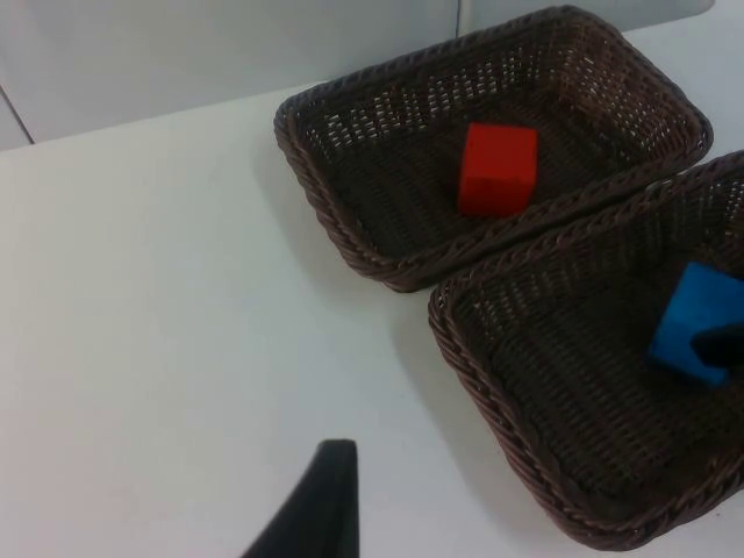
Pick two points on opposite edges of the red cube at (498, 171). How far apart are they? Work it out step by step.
Real size ≈ 5.3 cm
Edges: (460, 167), (536, 175)
Apparent size = √((536 − 460)² + (175 − 167)²) = 76 px
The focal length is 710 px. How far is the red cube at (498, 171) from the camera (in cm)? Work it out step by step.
Distance = focal length × real size / apparent size = 710 × 5.3 / 76 = 49.5 cm
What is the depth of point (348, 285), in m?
0.540
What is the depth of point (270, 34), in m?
0.612
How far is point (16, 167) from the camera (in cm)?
61.8
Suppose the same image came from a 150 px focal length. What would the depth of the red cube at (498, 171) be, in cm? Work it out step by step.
Distance = focal length × real size / apparent size = 150 × 5.3 / 76 = 10.5 cm
